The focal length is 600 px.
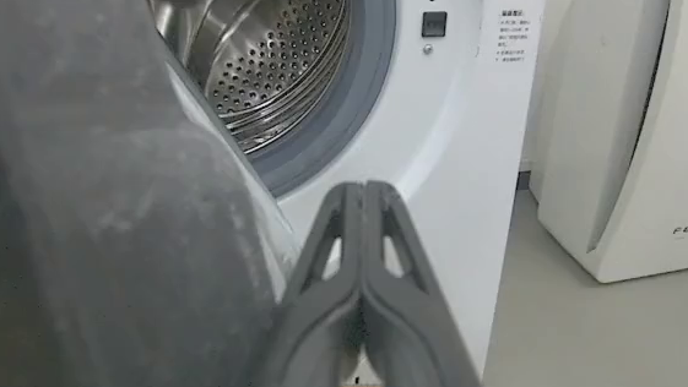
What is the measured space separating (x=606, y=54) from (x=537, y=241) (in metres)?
0.372

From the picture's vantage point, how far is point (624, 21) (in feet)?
2.624

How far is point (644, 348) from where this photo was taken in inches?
33.01

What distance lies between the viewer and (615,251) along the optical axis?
92.2cm

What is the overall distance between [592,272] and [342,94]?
633mm

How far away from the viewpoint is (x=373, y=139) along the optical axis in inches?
21.64

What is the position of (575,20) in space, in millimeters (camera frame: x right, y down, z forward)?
(362, -273, 909)

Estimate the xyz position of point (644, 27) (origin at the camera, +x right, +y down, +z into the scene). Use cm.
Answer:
(40.2, -22.3, 77.0)

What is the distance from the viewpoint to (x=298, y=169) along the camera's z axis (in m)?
0.546

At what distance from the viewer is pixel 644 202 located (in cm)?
87.3

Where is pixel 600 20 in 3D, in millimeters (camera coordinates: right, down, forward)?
(375, -255, 847)

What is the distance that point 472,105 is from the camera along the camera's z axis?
53.6 centimetres

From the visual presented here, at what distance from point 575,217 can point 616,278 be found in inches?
4.62

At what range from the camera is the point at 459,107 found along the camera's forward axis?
53.8 centimetres

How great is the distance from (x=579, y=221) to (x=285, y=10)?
585mm

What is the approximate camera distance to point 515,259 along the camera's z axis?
1.026 metres
